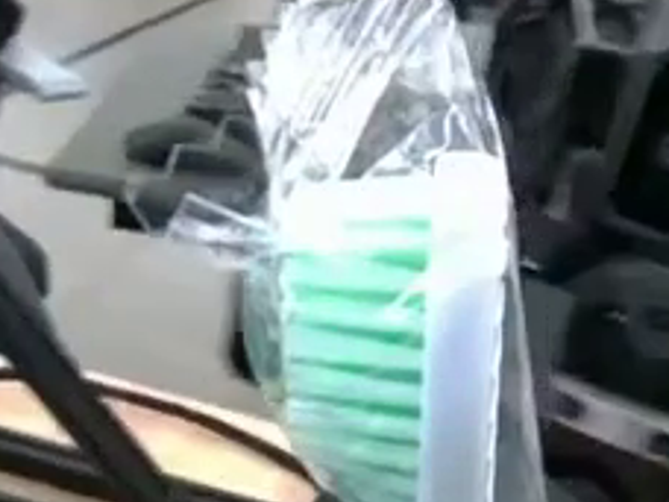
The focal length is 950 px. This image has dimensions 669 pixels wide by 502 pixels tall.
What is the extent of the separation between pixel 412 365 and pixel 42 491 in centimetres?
55.6

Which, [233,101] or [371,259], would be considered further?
[233,101]

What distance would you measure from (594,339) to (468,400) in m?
0.136

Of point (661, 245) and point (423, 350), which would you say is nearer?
point (423, 350)

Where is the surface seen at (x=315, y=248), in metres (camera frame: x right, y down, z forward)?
(-0.002, 0.000, 0.081)

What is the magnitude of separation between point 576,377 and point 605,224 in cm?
3.4

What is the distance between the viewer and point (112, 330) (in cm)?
225.3

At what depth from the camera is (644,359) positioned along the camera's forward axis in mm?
199

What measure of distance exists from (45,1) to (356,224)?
12.725 feet

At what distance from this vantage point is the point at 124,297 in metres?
2.400

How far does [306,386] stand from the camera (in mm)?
81

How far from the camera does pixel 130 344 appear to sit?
2213 millimetres

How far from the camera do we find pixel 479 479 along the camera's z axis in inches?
2.93

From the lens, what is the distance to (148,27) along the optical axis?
3664 millimetres

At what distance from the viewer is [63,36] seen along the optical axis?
3502mm

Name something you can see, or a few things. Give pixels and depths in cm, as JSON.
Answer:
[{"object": "wrapped toothbrush", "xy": [382, 356], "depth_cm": 7.7}]

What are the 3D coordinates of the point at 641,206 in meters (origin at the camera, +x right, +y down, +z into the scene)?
(0.065, -0.009, 0.201)

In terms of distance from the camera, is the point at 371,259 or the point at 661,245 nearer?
the point at 371,259
